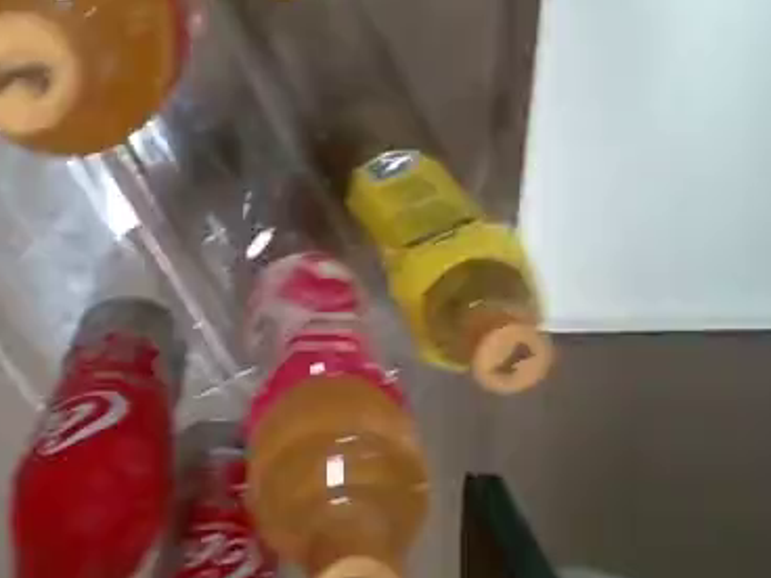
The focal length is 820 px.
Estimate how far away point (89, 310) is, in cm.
36.3
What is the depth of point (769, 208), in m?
0.52
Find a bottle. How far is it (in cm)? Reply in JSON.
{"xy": [93, 474], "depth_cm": 25.1}
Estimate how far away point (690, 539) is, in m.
0.60
